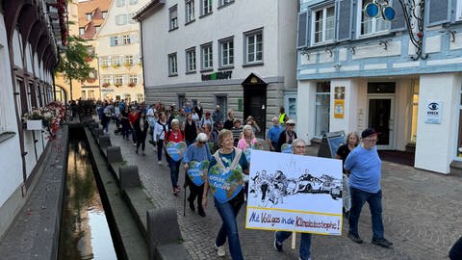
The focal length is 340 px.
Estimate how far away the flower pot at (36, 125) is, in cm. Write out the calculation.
Edges: (26, 125), (43, 125)
Actual span ≈ 36.7 cm
Apparent span = 43 - 26 = 17 px
Depth = focal length × actual span / apparent span = 340 × 36.7 / 17 = 734.0 cm
